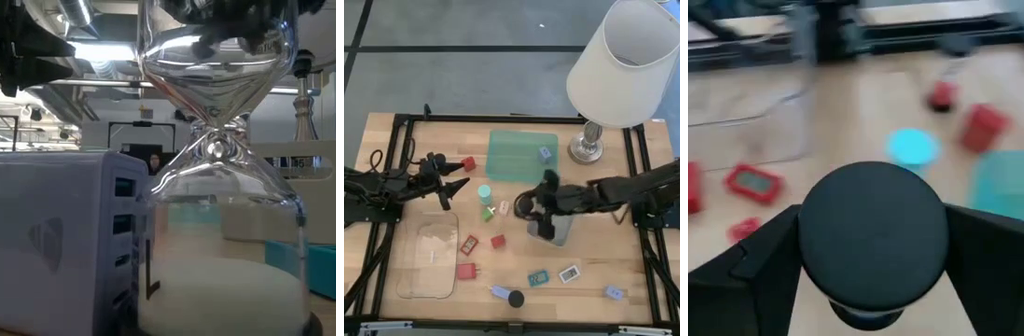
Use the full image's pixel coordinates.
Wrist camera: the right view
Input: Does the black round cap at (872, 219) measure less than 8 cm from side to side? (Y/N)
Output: Y
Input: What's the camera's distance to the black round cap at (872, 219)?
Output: The distance from the camera to the black round cap at (872, 219) is 3.4 in.
